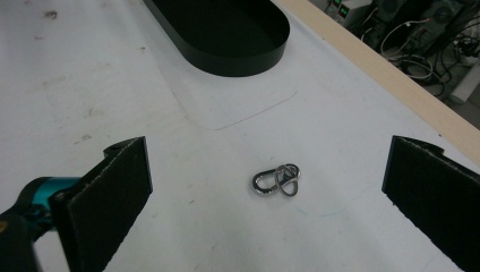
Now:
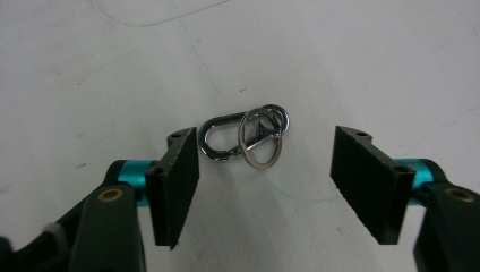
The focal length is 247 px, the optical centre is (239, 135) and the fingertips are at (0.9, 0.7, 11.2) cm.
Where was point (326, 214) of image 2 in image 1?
[330, 223]
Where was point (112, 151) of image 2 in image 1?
[207, 193]
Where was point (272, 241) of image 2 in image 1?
[300, 240]
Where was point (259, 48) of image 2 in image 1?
[278, 136]
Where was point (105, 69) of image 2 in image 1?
[199, 152]
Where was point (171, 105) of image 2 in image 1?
[235, 168]
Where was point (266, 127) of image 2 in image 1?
[288, 175]
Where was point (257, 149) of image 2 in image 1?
[285, 186]
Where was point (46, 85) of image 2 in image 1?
[171, 162]
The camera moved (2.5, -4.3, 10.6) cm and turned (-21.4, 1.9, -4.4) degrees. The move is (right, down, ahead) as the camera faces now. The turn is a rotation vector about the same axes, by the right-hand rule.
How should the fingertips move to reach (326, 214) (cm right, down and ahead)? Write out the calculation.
In image 1: (330, 223)
Lens distortion: small
Without the rotation = (330, 223) rotated by (21.4, -1.9, 4.4) degrees = (312, 133)
Parallax in y = 133 − 214 = -81 px
Pixels from centre = 133 − 135 = -2 px
Depth = (focal length × move down − pixels from centre × move ahead) / parallax = (247 × (-4.3) − (-2) × 10.6) / (-81) = (-1062.1 − (-21.2)) / (-81) = -1040.9 / (-81) = 12.9 cm
Right of the camera = (x − centre x) × depth / focal length = (326 − 239) × 12.9 / 247 = 4.5 cm
Down from the camera = (y − centre y) × depth / focal length = (214 − 135) × 12.9 / 247 = 4.1 cm
From the fingertips = (right, down, depth) − fingertips = (4.5, 4.1, 12.9) − (0.9, 0.7, 11.2) = (3.6, 3.4, 1.7) cm
Between the fingers? no
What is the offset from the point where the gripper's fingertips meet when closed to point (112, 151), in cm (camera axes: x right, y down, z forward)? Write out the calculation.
In image 1: (207, 193)
Lens distortion: small
Without the rotation = (207, 193) rotated by (21.4, -1.9, 4.4) degrees = (198, 97)
Parallax in x = 198 − 112 = 86 px
Pixels from centre = 198 − 239 = -41 px
Depth = (focal length × move right − pixels from centre × move ahead) / parallax = (247 × 2.5 − (-41) × 10.6) / 86 = (617.5 − (-434.6)) / 86 = 1052.1 / 86 = 12.2 cm
Right of the camera = (x − centre x) × depth / focal length = (112 − 239) × 12.2 / 247 = -6.3 cm
Down from the camera = (y − centre y) × depth / focal length = (151 − 135) × 12.2 / 247 = 0.8 cm
From the fingertips = (right, down, depth) − fingertips = (-6.3, 0.8, 12.2) − (0.9, 0.7, 11.2) = (-7.2, 0.1, 1.0) cm
Between the fingers? no
